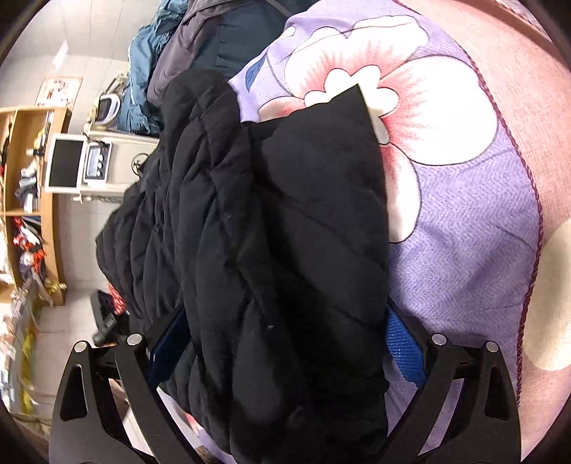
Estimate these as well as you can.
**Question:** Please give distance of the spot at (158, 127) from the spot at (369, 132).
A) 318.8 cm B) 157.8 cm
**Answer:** B)

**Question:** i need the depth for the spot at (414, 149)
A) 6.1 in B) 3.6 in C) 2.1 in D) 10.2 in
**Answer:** B)

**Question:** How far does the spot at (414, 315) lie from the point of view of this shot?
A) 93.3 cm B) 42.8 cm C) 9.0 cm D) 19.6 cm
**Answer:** C)

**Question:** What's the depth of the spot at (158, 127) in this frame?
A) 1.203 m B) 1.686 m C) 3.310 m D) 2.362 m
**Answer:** A)

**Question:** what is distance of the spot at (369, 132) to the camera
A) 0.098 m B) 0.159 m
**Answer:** A)

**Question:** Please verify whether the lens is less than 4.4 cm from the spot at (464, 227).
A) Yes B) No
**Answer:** B)

